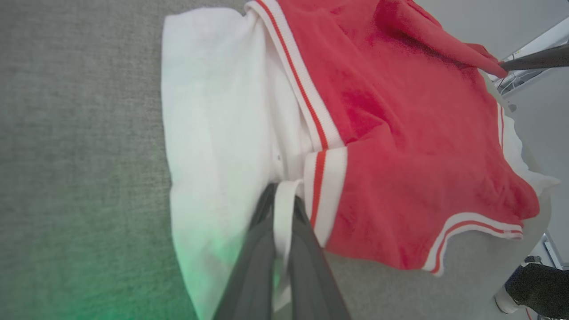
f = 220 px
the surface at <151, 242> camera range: 3 inches.
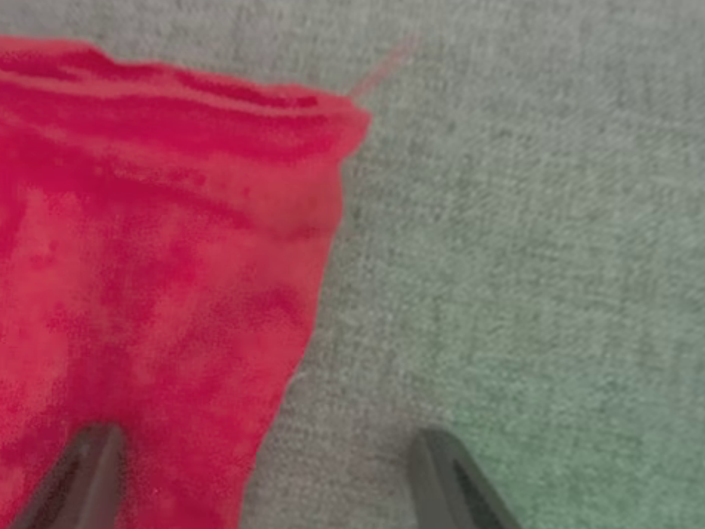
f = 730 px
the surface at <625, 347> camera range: 5 inches.
